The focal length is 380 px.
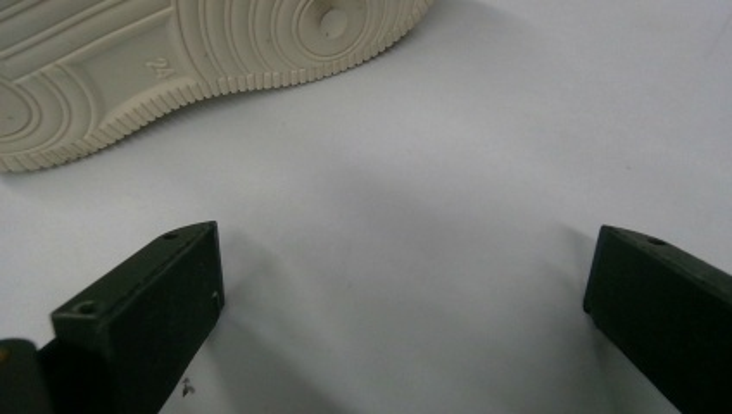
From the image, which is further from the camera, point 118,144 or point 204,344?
point 118,144

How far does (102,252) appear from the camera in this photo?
4.53 inches

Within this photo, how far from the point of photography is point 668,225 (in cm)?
11.3

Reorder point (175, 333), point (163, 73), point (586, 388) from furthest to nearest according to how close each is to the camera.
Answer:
point (163, 73), point (586, 388), point (175, 333)

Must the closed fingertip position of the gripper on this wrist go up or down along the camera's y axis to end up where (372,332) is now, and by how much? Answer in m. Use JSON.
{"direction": "down", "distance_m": 0.028}

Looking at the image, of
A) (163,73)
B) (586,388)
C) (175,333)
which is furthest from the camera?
(163,73)

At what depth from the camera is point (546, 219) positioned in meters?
0.115

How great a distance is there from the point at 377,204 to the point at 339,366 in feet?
0.160

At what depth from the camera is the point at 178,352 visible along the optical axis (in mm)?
72

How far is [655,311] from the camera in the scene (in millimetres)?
66

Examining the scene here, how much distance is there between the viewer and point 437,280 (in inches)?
4.26

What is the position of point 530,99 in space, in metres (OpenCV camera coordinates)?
(0.060, -0.039, 0.135)

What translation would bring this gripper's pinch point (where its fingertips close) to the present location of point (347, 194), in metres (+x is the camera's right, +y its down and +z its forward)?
(-0.014, -0.011, 0.009)

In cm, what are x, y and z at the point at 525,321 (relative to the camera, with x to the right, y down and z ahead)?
(4.4, 3.2, 10.3)

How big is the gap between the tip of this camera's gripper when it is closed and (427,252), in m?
0.012

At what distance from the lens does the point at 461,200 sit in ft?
0.390

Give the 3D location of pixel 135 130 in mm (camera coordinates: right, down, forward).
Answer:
(-80, -27, 131)

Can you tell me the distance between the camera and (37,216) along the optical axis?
12.2 centimetres

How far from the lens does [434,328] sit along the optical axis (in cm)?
10.3

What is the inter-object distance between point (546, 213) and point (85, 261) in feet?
0.462

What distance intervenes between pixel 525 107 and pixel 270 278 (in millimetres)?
105

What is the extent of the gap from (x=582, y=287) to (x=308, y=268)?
7.9cm

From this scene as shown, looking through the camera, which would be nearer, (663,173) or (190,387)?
(190,387)

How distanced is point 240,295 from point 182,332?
2.4 cm

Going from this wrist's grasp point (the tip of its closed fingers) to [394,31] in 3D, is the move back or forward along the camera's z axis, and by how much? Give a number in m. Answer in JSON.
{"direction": "forward", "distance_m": 0.029}

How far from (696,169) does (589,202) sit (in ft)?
0.120

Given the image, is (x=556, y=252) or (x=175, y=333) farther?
(x=556, y=252)
